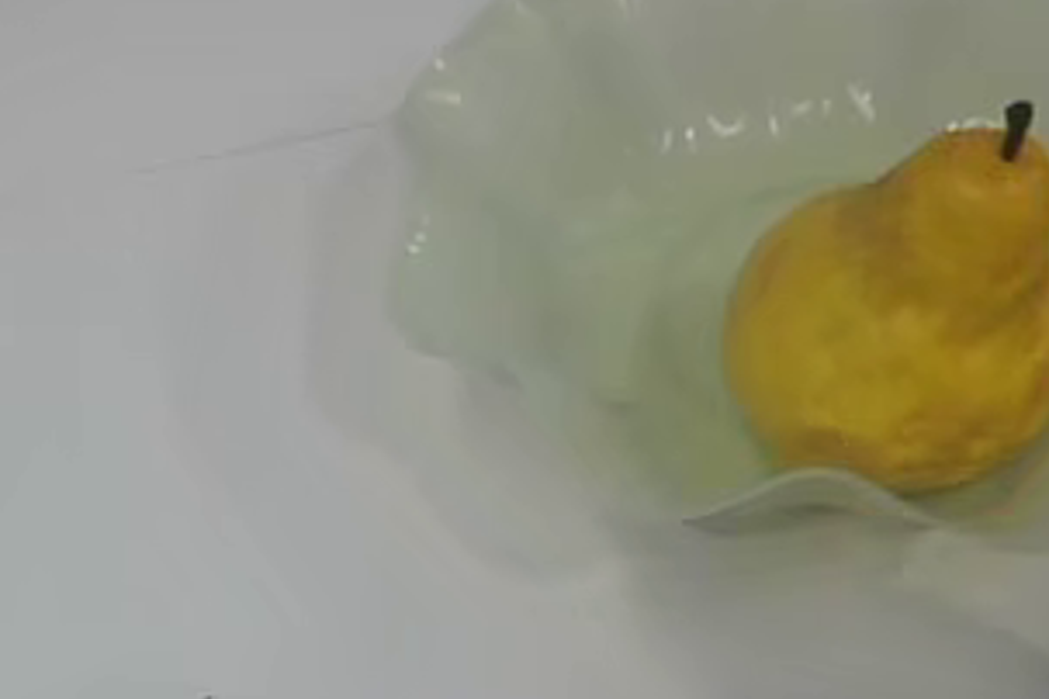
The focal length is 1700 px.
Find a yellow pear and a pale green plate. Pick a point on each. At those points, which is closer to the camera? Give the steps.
Yellow pear: at (898, 320), depth ≈ 34.9 cm
Pale green plate: at (739, 50), depth ≈ 46.5 cm
Compare the depths: 34.9 < 46.5
Answer: yellow pear
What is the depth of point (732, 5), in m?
0.463
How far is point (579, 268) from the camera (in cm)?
44.8
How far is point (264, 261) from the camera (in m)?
0.475
